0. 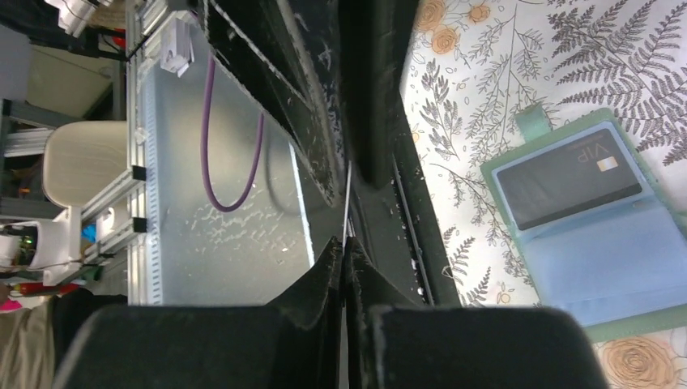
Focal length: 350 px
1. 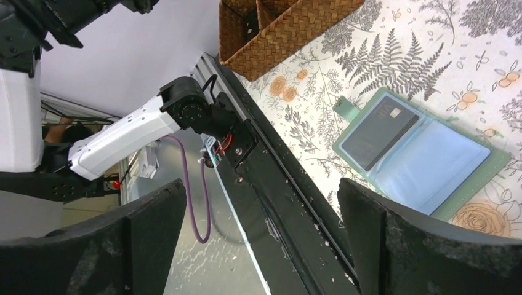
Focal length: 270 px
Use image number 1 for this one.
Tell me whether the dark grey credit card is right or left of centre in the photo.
Right.
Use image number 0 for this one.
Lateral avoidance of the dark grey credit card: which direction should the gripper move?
Left.
